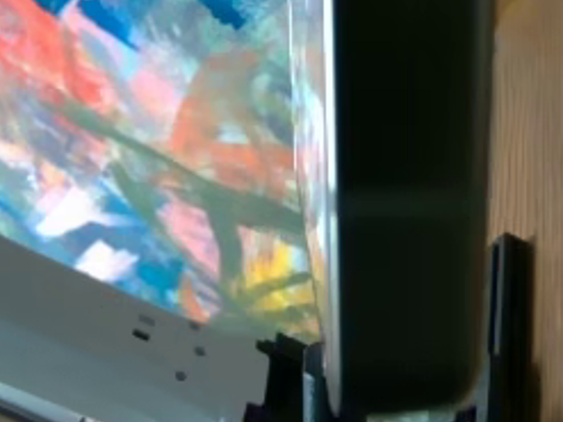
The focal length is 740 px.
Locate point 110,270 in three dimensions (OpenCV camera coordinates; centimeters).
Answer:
(-30.4, 10.8, 133.4)

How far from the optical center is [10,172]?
119.3 centimetres

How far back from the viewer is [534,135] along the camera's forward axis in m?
0.59

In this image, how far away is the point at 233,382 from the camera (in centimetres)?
35.2

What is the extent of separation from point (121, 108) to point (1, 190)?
1.051 feet

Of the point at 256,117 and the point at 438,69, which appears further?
the point at 256,117

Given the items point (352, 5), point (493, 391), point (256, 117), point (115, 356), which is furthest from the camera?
point (256, 117)

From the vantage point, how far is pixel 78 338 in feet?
1.09

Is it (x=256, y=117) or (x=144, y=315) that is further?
(x=256, y=117)

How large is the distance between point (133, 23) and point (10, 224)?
1.709ft

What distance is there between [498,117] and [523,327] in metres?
0.26

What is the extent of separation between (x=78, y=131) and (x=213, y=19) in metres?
0.31

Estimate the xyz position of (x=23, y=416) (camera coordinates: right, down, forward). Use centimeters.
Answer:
(-56.3, 45.1, 161.1)

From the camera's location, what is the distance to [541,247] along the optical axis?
1.658 ft

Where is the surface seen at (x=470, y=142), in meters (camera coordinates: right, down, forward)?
(0.011, -0.004, 0.044)

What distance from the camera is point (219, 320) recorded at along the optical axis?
4.566 ft

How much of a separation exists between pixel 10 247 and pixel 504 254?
0.33 meters

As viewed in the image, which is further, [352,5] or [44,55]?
[44,55]

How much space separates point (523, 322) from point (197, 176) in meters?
0.71

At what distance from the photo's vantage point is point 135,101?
1.02m

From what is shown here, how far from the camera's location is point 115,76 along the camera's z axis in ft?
3.29

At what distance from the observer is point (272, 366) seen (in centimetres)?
36.5

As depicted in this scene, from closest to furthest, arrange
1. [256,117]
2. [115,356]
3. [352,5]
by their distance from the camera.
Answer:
[352,5] → [115,356] → [256,117]
